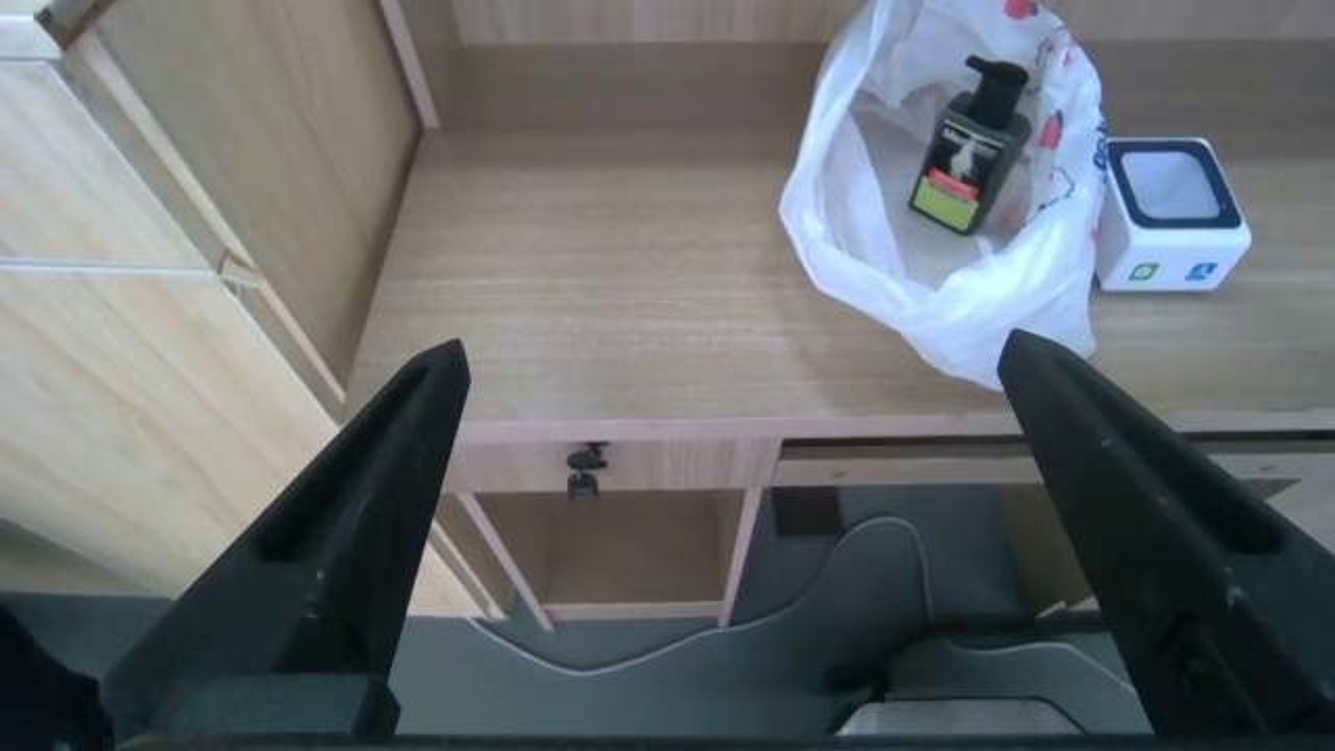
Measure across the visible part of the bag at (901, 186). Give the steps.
Actual span: about 21.5 cm
Edge pixels: (788, 179), (1103, 201)
Span in pixels = sqrt((1103 - 788)^2 + (201 - 179)^2) = 316 px
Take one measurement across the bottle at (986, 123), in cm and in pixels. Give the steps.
Actual span: about 13.1 cm
Edge pixels: (940, 221), (1014, 65)
Span in pixels = sqrt((1014 - 940)^2 + (221 - 65)^2) = 173 px
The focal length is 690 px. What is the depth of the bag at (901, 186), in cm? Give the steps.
Depth = focal length * actual span / span in pixels = 690 * 21.5 / 316 = 46.9 cm
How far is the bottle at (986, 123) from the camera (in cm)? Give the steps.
Depth = focal length * actual span / span in pixels = 690 * 13.1 / 173 = 52.2 cm
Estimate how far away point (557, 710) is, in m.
1.027
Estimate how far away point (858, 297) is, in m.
0.456
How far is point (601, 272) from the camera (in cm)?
55.6
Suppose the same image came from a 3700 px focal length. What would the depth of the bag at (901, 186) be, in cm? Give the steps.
Depth = focal length * actual span / span in pixels = 3700 * 21.5 / 316 = 251.7 cm
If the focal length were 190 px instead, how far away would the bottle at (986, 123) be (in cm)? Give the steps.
Depth = focal length * actual span / span in pixels = 190 * 13.1 / 173 = 14.4 cm
